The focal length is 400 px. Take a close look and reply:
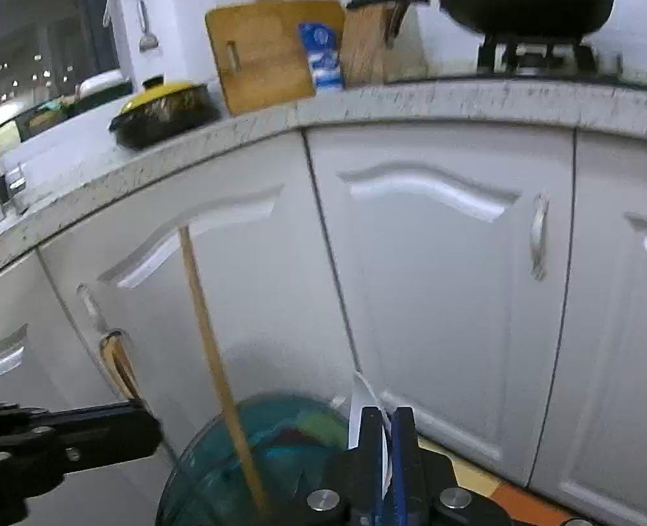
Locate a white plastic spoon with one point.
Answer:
(360, 397)

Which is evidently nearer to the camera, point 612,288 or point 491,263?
point 612,288

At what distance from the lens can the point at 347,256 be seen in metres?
0.74

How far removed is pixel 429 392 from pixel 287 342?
0.979ft

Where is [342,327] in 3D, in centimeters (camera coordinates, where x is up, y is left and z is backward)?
(-13.8, -4.1, -84.6)

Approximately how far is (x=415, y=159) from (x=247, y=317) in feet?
1.26

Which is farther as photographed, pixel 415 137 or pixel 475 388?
pixel 475 388

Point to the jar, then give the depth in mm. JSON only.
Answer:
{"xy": [269, 460], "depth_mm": 171}

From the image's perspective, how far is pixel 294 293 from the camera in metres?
0.74

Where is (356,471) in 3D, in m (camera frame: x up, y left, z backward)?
(-0.049, -0.007, -0.086)

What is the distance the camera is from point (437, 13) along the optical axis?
36.34 inches

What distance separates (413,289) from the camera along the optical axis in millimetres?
638

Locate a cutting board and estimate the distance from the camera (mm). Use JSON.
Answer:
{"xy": [264, 49], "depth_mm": 856}

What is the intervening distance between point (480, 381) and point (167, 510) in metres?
0.57

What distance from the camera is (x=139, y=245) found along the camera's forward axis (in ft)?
1.75

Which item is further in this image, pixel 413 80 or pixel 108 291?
pixel 413 80

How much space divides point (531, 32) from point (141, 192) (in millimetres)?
636

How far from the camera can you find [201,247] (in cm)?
60.1

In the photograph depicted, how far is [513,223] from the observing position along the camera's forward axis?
0.44m

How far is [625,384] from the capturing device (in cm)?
38.6

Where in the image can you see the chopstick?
(218, 371)
